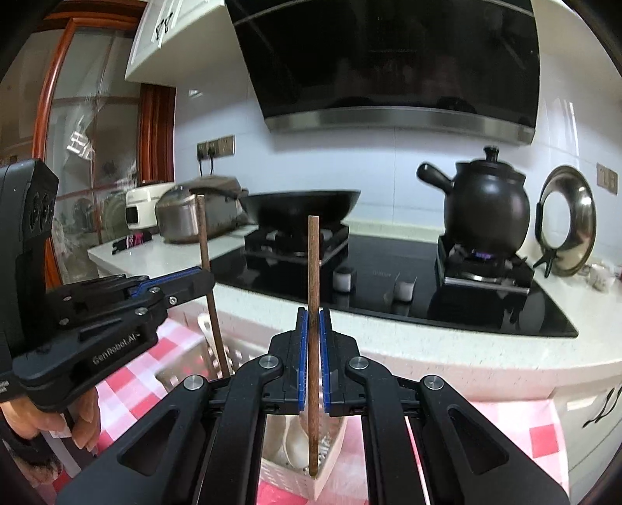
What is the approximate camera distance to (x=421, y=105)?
1.740 feet

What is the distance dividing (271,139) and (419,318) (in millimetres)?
851

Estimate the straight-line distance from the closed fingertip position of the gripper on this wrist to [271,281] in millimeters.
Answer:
330

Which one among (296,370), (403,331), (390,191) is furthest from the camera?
(390,191)

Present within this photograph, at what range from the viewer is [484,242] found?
383 millimetres

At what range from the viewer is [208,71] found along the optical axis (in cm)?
87.2

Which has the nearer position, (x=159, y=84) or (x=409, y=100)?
(x=409, y=100)

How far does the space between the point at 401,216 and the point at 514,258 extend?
443mm

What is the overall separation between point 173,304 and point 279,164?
0.859 m

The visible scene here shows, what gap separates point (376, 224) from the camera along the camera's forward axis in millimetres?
800

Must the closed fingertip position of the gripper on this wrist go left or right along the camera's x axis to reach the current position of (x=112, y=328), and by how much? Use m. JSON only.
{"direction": "left", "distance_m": 0.092}

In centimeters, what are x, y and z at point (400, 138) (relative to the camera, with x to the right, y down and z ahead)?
(29.1, -39.3, 68.9)

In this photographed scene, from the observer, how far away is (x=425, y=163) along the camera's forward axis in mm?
422

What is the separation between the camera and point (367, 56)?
47.2 cm

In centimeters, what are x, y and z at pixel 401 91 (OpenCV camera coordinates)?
(25.0, -46.4, 52.3)

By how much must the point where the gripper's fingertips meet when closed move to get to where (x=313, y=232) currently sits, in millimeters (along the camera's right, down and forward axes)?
(-1, -50, 6)

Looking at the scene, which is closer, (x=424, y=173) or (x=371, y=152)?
(x=424, y=173)

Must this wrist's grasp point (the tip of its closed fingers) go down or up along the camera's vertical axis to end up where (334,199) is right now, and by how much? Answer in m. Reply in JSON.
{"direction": "up", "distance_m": 0.154}

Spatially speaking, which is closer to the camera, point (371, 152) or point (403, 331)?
point (403, 331)

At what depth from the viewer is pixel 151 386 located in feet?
0.936

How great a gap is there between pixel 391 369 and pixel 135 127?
62.89 inches

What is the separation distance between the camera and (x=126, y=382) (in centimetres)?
27.8

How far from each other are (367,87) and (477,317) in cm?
63.9

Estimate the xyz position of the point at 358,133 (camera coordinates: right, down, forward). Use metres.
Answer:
(0.158, -0.425, 0.739)

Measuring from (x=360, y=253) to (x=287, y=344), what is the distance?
518 mm

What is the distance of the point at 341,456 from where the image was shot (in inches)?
8.20

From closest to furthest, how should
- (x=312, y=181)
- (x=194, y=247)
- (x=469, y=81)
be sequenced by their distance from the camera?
(x=469, y=81)
(x=194, y=247)
(x=312, y=181)
